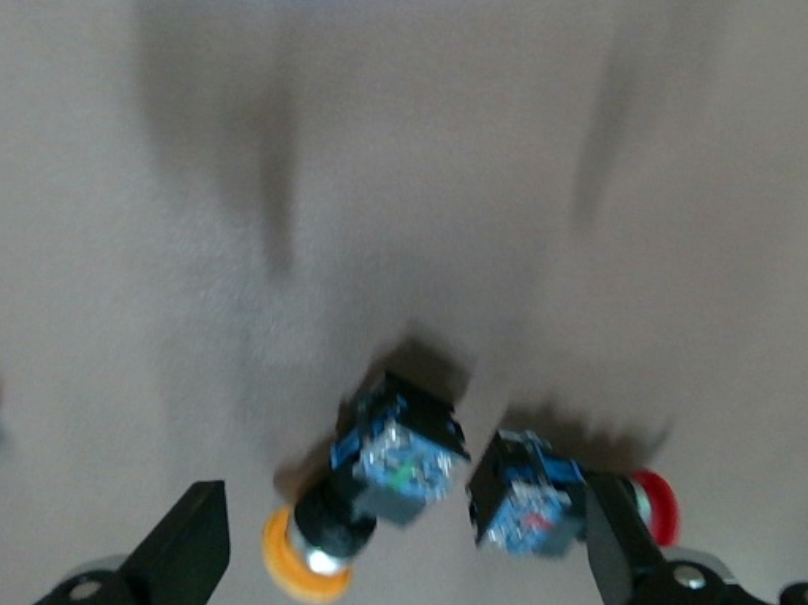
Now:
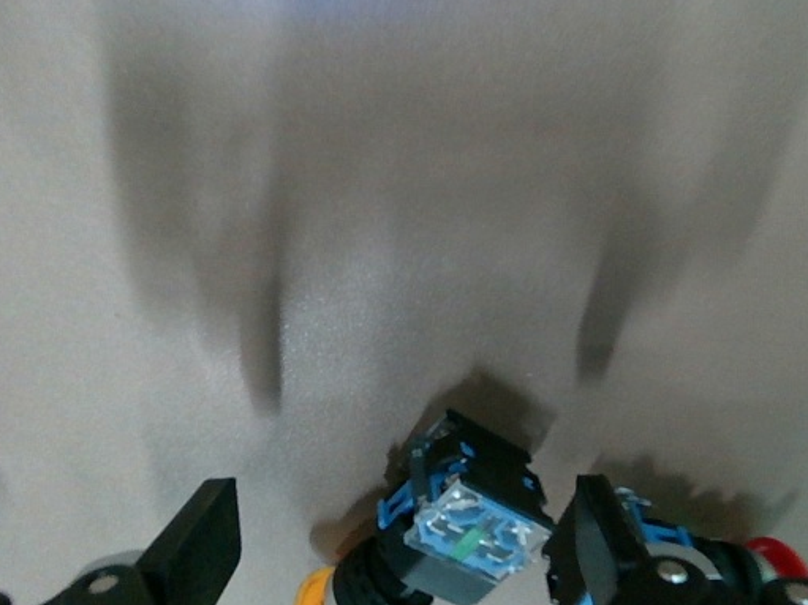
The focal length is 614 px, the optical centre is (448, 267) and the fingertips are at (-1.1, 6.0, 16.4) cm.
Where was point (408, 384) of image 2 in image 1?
[354, 351]
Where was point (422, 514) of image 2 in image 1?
[367, 452]
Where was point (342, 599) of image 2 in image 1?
[303, 524]
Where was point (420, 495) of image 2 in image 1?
[364, 439]
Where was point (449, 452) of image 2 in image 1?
[387, 402]
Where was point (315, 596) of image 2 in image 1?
[279, 529]
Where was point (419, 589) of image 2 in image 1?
[365, 515]
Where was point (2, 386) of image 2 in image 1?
[15, 351]
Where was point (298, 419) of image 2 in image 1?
[264, 382]
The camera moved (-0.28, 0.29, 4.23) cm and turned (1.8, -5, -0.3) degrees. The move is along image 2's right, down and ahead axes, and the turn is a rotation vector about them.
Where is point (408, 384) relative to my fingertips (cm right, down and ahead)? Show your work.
Match in image 1: (354, 351)
Lens distortion: small, but the parallax is too slight for a reliable depth
Depth ≈ 16.9 cm
Right of the camera = (x - centre x) * depth / focal length = (408 - 448) * 16.9 / 614 = -1.1 cm
Down from the camera = (y - centre y) * depth / focal length = (384 - 267) * 16.9 / 614 = 3.2 cm
Offset = (right, down, depth) - fingertips = (-1.1, 3.2, 16.9) - (-1.1, 6.0, 16.4) = (0.0, -2.8, 0.5) cm
Is that point where the fingertips would close? no
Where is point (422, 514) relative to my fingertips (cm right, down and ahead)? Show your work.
Match in image 1: (367, 452)
Lens distortion: small
Corrected for the turn = (367, 452) rotated by (-1.8, 5, 0.3) degrees = (419, 471)
Shift in y = 471 - 514 = -43 px
Pixels from centre = 471 - 267 = 204 px
Depth = (focal length * move down - pixels from centre * move ahead) / shift = (614 * 0.29 - 204 * 4.23) / (-43) = (178.06 - 862.92) / (-43) = -684.86 / (-43) = 15.9 cm
Right of the camera = (x - centre x) * depth / focal length = (422 - 448) * 15.9 / 614 = -0.7 cm
Down from the camera = (y - centre y) * depth / focal length = (514 - 267) * 15.9 / 614 = 6.4 cm
Offset = (right, down, depth) - fingertips = (-0.7, 6.4, 15.9) - (-1.1, 6.0, 16.4) = (0.4, 0.4, -0.5) cm
Is that point where the fingertips would close? yes
